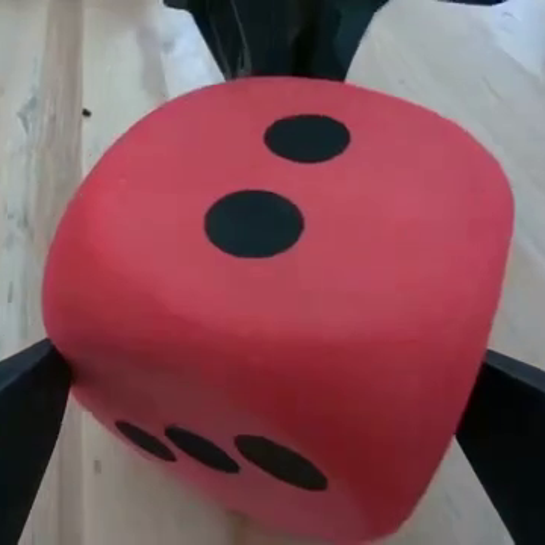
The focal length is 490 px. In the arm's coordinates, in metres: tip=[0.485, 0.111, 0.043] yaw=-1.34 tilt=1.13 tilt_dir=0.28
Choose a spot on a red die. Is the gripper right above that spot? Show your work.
Red die: at (283, 239)
Going straight down, the gripper lands at: (253, 357)
Gap right in the picture: about 0.006 m
Gap up in the picture: about -0.010 m (measured in the arm's xy plane; from this camera angle, the point appears above the landing spot)
Picture right, in the arm's axes = (cos(yaw), sin(yaw)) = (cos(-1.34), sin(-1.34)) = (0.229, -0.973)
Picture up, in the arm's axes = (-sin(yaw), cos(yaw)) = (0.973, 0.229)
Move = gap right * picture right + gap up * picture up = 0.006 * (0.229, -0.973) + (-0.010) * (0.973, 0.229) = (-0.008, -0.008) m
Goal = tip + move = (0.485, 0.111) + (-0.008, -0.008) = (0.477, 0.103) m
Distance to move = sqrt((-0.008)^2 + (-0.008)^2) = 0.011 m
Lined up (within 0.02 m)? 0.011 < 0.02, so yes
